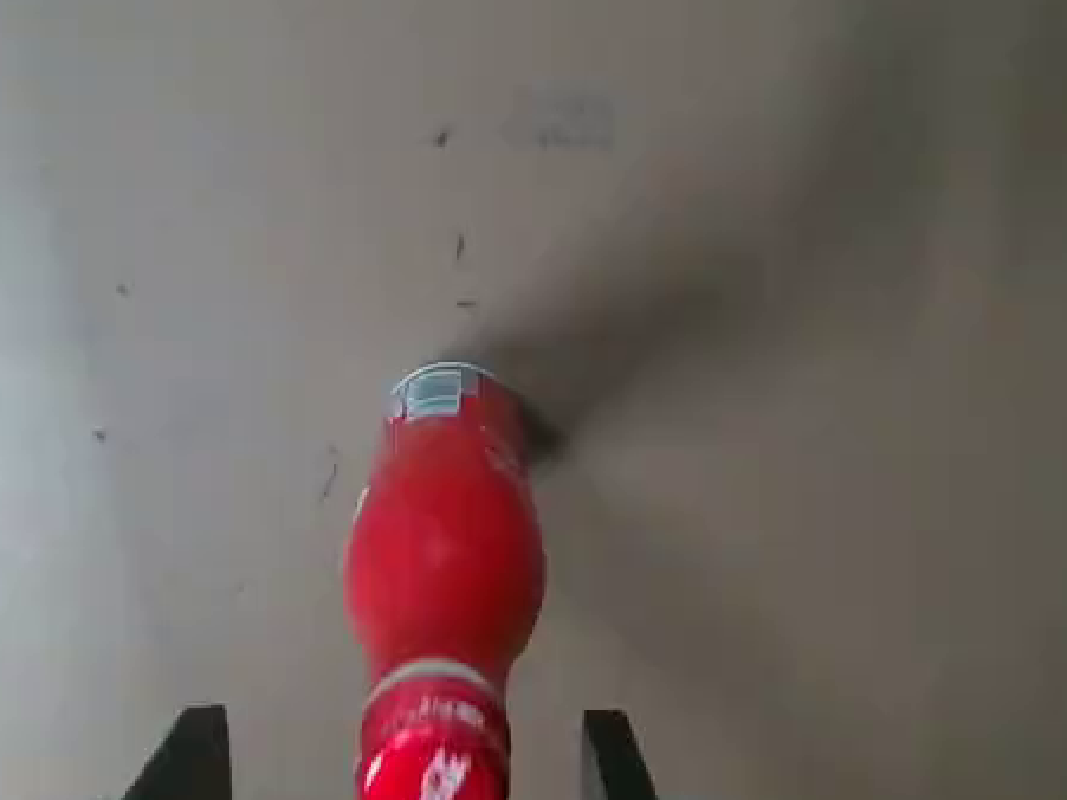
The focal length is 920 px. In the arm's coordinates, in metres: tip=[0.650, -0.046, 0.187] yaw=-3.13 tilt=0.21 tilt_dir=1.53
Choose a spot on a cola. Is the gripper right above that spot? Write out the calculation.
Cola: at (445, 562)
Where the gripper would land: (410, 731)
Error right in the picture ≈ 0.005 m
Error up in the picture ≈ 0.011 m
Picture right, in the arm's axes = (cos(yaw), sin(yaw)) = (cos(-3.13), sin(-3.13)) = (-1.000, -0.012)
Picture up, in the arm's axes = (-sin(yaw), cos(yaw)) = (0.012, -1.000)
Move = error right × picture right + error up × picture up = 0.005 × (-1.000, -0.012) + 0.011 × (0.012, -1.000) = (-0.005, -0.011) m
Goal = tip + move = (0.650, -0.046) + (-0.005, -0.011) = (0.645, -0.057) m
Length of the move = √((-0.005)² + (-0.011)²) = 0.012 m
Lined up (within 0.02 m)? 0.012 < 0.02, so yes
